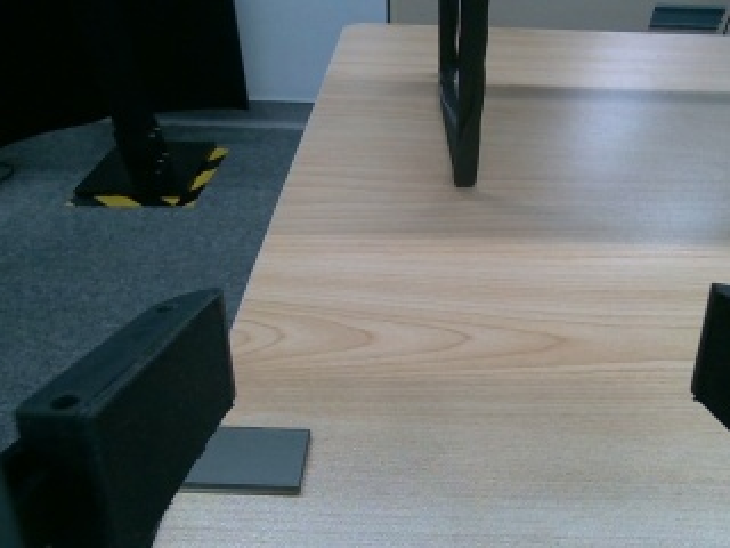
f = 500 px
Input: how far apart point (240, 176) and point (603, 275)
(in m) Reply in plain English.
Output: 1.277 metres or so.
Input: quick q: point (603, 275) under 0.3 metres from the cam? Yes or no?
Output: yes
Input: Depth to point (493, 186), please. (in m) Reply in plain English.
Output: Around 0.216 metres.
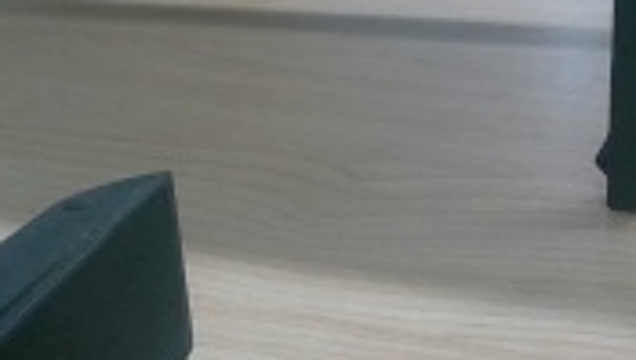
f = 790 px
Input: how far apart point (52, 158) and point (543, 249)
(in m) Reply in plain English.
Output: 0.216 metres or so.
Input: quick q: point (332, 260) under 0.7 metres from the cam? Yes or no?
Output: yes
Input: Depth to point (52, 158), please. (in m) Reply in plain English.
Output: Around 0.363 metres.
